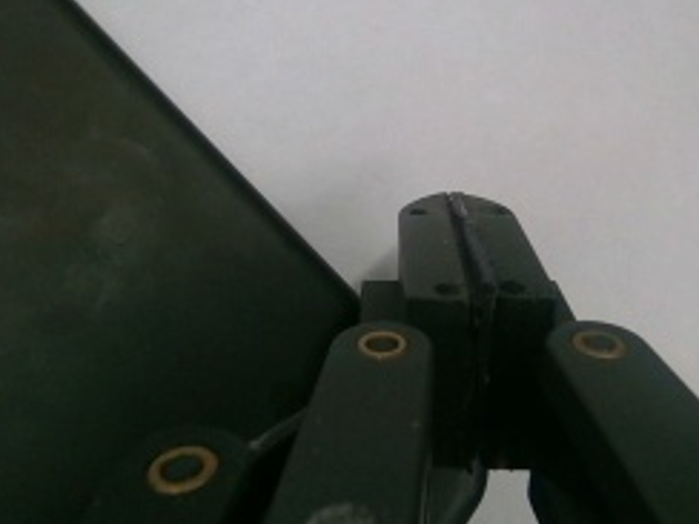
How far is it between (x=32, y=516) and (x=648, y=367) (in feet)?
0.236

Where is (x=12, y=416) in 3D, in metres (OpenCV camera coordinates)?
(-0.044, 0.020, 0.084)

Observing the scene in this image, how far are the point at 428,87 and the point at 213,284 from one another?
0.204 ft

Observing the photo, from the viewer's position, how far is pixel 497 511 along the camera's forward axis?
0.372ft

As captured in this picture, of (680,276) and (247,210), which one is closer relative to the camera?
(247,210)

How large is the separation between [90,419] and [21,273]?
22 mm

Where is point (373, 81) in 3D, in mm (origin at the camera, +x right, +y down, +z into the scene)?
(5, -36, 123)

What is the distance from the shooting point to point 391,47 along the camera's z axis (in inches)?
4.97

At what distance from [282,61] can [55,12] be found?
0.039 m

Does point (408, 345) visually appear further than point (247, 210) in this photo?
No

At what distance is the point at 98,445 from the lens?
0.256 feet

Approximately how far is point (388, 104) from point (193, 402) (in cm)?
7.0

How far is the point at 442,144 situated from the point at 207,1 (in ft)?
0.172

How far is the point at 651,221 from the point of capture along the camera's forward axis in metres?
0.141

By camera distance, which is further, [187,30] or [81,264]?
[187,30]

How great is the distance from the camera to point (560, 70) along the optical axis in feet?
0.463

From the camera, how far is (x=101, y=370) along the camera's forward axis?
89mm

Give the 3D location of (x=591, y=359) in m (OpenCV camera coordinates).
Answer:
(0.027, 0.011, 0.069)

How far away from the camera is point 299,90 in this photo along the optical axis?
117 millimetres

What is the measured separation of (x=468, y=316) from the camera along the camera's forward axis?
0.256 ft

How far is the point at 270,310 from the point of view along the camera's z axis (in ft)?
0.318

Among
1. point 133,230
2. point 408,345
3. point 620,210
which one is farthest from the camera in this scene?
point 620,210

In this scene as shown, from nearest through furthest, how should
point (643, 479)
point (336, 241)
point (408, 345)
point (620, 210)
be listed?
point (643, 479) → point (408, 345) → point (336, 241) → point (620, 210)
